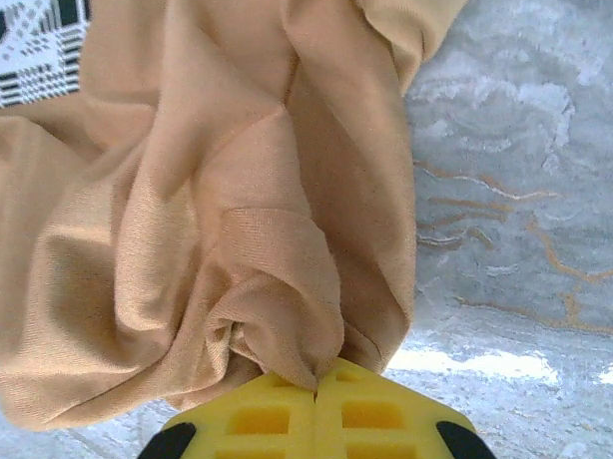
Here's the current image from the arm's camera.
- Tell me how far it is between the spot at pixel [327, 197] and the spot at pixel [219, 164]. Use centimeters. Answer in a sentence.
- As the crow flies, the spot at pixel [327, 197] to the spot at pixel [219, 164] is 3.1 cm.
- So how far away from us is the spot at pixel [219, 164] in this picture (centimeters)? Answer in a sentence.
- The z-distance from the camera to the spot at pixel [219, 164] is 9.5 cm.
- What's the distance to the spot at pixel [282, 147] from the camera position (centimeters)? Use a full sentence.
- The camera's distance to the spot at pixel [282, 147] comes out to 9.1 cm.
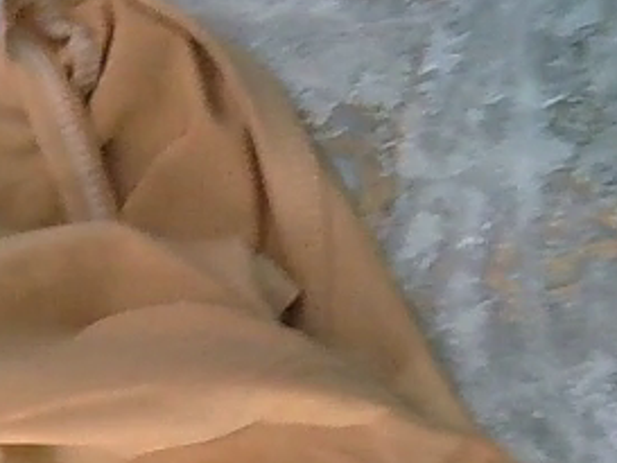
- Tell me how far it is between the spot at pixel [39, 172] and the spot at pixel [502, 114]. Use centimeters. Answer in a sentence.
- As the crow flies, the spot at pixel [39, 172] to the spot at pixel [502, 114] is 12.0 cm.
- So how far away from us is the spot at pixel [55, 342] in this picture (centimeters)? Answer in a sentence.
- The z-distance from the camera to the spot at pixel [55, 342] is 17.6 cm.
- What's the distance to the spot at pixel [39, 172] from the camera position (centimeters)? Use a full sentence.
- The camera's distance to the spot at pixel [39, 172] comes out to 23.7 cm.
